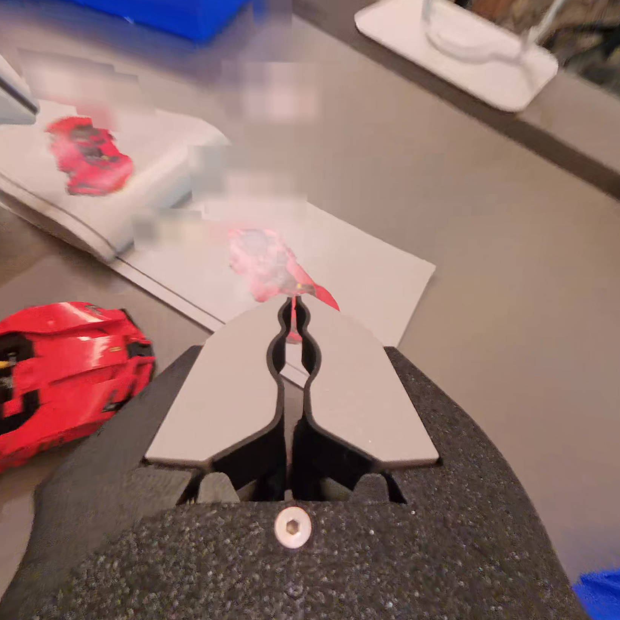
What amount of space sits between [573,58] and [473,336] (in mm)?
2671

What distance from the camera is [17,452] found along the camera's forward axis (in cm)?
12.2

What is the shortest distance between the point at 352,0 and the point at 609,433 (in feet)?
1.77

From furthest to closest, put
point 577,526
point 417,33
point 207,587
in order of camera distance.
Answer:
point 417,33, point 577,526, point 207,587

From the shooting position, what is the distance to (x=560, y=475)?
6.90 inches

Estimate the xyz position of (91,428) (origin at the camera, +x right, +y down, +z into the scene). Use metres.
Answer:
(-0.100, 0.055, 0.133)

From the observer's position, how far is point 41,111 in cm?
23.8

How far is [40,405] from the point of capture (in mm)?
131

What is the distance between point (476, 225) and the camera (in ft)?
0.84

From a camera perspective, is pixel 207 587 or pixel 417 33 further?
pixel 417 33

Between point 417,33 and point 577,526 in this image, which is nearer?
point 577,526

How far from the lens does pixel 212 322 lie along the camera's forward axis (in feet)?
0.60

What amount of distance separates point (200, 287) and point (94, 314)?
0.06 m

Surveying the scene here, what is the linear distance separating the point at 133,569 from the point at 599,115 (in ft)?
1.78

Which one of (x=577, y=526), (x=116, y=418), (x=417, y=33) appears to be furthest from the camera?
(x=417, y=33)

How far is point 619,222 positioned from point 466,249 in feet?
0.53

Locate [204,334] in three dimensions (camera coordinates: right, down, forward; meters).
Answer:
(-0.064, 0.016, 0.181)

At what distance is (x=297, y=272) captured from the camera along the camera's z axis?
210 mm

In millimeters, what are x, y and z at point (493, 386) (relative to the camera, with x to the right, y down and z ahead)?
(114, 49, 194)

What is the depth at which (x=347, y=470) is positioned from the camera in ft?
0.22

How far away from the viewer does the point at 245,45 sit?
327 millimetres

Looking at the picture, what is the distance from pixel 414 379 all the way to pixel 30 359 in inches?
6.69
